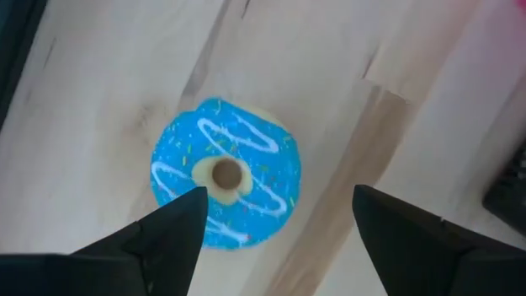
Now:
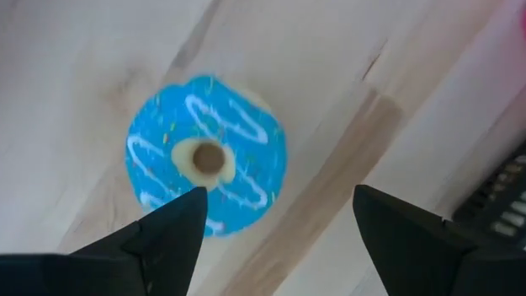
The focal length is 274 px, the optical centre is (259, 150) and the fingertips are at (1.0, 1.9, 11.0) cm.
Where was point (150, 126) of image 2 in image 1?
[169, 151]
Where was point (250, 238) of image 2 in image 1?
[277, 247]
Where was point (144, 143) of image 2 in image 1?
[166, 168]
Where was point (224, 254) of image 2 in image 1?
[255, 264]
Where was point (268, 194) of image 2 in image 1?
[287, 200]
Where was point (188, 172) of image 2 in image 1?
[210, 189]
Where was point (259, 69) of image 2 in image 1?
[263, 86]
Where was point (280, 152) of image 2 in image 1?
[293, 158]
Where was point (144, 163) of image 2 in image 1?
[168, 185]
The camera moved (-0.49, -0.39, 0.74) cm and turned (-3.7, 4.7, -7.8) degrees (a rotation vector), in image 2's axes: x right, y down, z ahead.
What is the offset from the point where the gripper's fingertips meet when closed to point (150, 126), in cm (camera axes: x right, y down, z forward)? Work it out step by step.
Same point in image 1: (169, 151)
Lens distortion: small
Without the rotation = (169, 151) rotated by (3.7, -4.7, 7.8) degrees = (145, 119)
Parallax in y = 119 - 126 = -7 px, too small to triangulate
Estimated depth ~ 12.6 cm
Right of the camera = (x - centre x) * depth / focal length = (150 - 259) * 12.6 / 274 = -5.0 cm
Down from the camera = (y - centre y) * depth / focal length = (126 - 150) * 12.6 / 274 = -1.1 cm
Offset = (right, down, depth) - fingertips = (-5.0, -1.1, 12.6) - (1.0, 1.9, 11.0) = (-6.0, -3.0, 1.6) cm
Would the fingertips close on that exact spot? no
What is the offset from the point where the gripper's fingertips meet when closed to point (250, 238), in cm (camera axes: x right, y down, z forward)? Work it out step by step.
Same point in image 1: (277, 247)
Lens distortion: small
Without the rotation = (277, 247) rotated by (3.7, -4.7, 7.8) degrees = (243, 228)
Parallax in y = 228 - 238 = -10 px
Pixels from centre = 228 - 150 = 78 px
Depth = (focal length * move down - pixels from centre * move ahead) / parallax = (274 * (-0.39) - 78 * 0.74) / (-10) = (-106.86 - 57.72) / (-10) = -164.58 / (-10) = 16.5 cm
Right of the camera = (x - centre x) * depth / focal length = (250 - 259) * 16.5 / 274 = -0.5 cm
Down from the camera = (y - centre y) * depth / focal length = (238 - 150) * 16.5 / 274 = 5.3 cm
Offset = (right, down, depth) - fingertips = (-0.5, 5.3, 16.5) - (1.0, 1.9, 11.0) = (-1.5, 3.4, 5.5) cm
Would the fingertips close on that exact spot? no
